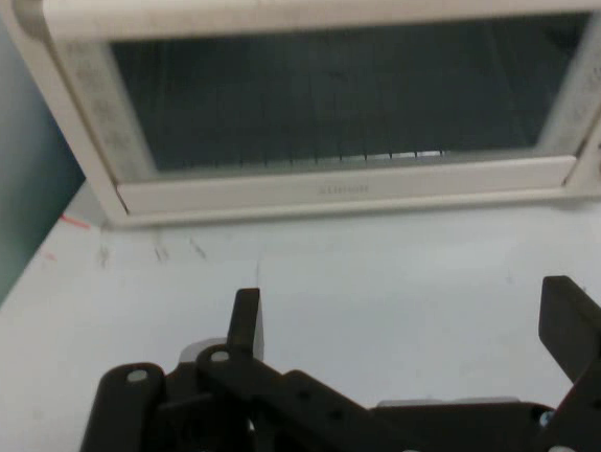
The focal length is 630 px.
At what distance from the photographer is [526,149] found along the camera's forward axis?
1.896 feet

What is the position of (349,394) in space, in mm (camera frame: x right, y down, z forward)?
(41, 140, 524)

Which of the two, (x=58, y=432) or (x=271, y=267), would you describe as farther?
(x=271, y=267)

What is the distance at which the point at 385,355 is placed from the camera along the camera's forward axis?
0.542 m

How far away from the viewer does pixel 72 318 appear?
0.578 m

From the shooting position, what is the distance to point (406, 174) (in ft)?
1.908

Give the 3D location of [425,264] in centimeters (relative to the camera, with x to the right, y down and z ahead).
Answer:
(11.7, 3.6, 59.4)

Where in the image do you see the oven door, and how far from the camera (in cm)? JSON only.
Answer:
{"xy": [344, 92], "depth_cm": 64.1}

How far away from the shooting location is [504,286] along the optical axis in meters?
0.575

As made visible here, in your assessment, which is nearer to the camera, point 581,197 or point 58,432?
point 58,432

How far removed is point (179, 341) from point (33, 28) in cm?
30.1

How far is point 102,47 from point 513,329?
0.399 m

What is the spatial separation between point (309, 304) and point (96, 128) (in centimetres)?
23.7

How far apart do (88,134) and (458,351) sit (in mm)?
352

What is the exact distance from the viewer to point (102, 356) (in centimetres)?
55.5

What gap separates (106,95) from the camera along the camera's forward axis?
47.0 cm

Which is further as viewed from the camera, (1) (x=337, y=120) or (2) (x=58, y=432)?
(1) (x=337, y=120)

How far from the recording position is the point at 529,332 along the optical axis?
0.547 metres
